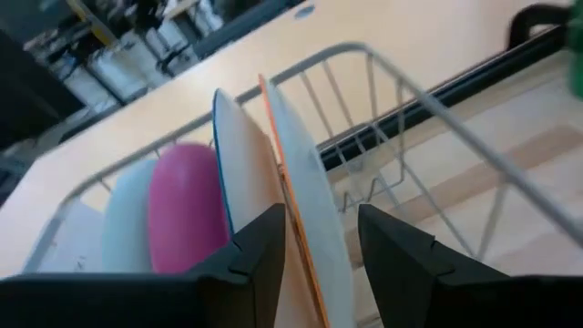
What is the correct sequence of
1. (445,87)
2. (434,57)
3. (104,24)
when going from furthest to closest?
(104,24)
(434,57)
(445,87)

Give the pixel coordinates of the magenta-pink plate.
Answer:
(187, 205)

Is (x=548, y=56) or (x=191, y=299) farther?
(x=548, y=56)

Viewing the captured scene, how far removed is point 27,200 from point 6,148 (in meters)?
4.384

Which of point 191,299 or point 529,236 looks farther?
point 529,236

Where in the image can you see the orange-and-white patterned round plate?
[305, 190]

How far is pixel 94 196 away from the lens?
650 mm

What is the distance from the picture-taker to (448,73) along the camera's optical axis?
0.433m

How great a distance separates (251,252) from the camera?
67 mm

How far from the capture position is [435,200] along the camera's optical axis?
0.301 metres

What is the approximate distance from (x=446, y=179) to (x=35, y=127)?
199.84 inches

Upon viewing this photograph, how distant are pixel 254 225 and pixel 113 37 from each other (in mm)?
2434

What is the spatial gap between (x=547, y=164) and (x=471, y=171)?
0.063 meters

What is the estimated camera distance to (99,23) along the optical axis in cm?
188.6

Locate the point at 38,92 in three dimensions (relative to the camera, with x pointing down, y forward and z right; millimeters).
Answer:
(-930, 3644, -3193)

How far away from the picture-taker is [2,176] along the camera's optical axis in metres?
2.314

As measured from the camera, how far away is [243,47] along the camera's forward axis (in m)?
0.939

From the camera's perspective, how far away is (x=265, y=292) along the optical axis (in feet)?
0.229

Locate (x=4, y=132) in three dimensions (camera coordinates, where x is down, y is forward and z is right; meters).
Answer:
(-0.447, 3.800, -3.773)
